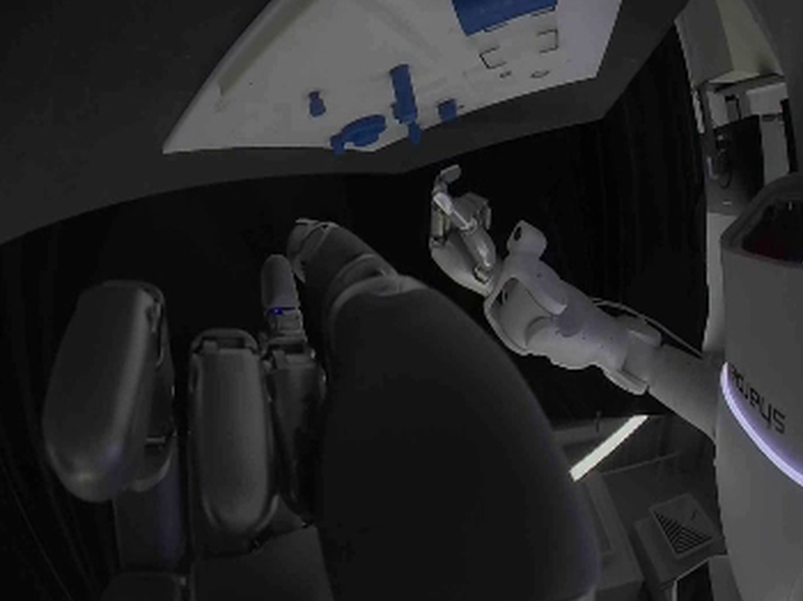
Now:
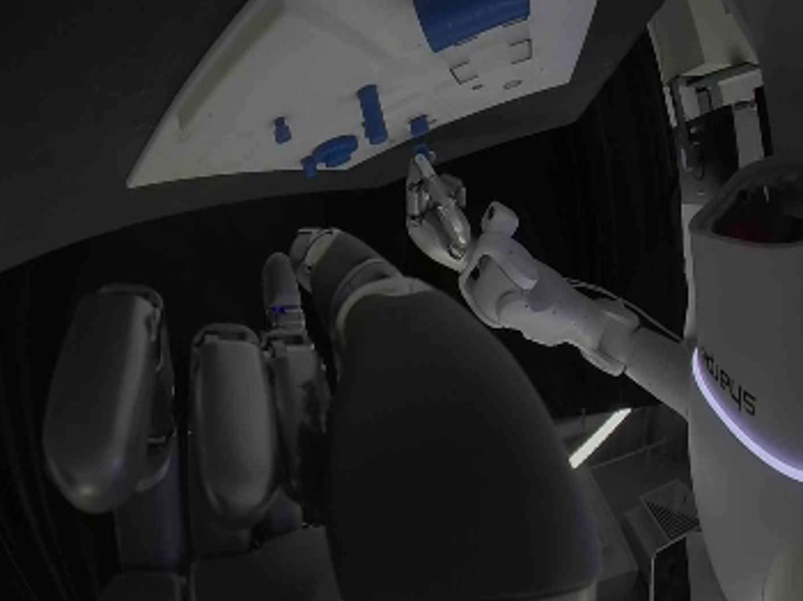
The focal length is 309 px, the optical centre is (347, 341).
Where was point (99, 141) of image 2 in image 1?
[141, 103]
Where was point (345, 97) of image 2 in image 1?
[378, 75]
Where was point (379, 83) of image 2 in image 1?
[412, 64]
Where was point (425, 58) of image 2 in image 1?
[457, 42]
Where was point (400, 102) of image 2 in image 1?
[431, 84]
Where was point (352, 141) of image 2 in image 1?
[381, 121]
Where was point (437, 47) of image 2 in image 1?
[468, 30]
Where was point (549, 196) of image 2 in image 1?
[574, 193]
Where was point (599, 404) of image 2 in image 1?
[614, 409]
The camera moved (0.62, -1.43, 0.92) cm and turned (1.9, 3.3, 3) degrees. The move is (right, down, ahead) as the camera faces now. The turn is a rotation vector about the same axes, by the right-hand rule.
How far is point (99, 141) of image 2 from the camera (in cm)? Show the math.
Same point in image 1: (141, 103)
Lens distortion: too large to triangulate
Depth by eye ≈ 16.0 cm
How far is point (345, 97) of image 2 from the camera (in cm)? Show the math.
Same point in image 1: (378, 75)
Lens distortion: too large to triangulate
Depth by eye ≈ 21.2 cm
